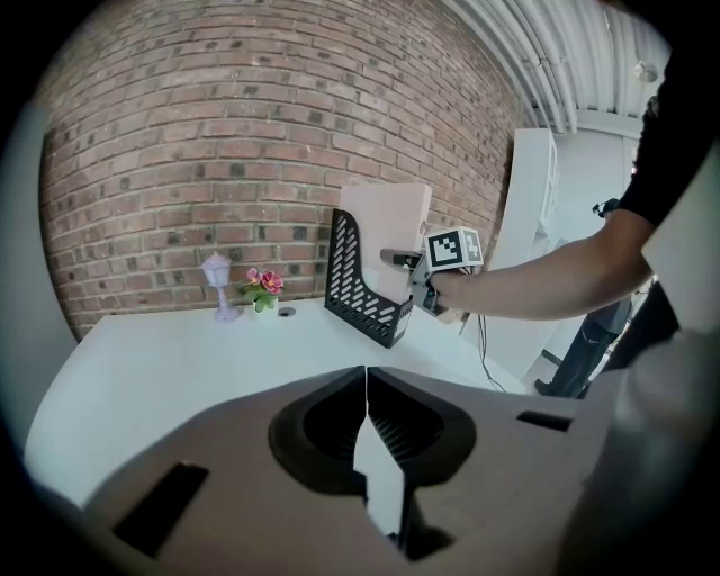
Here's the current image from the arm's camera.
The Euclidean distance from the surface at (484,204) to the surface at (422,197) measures 92 cm.
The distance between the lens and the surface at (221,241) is 39 cm.
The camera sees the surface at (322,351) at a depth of 38 cm.
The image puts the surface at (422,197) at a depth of 29 cm.
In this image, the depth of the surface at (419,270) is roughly 29 cm.
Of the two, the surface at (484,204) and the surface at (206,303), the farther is the surface at (484,204).
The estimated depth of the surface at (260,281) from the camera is 38 cm.
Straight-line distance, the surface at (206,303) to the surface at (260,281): 25 cm.
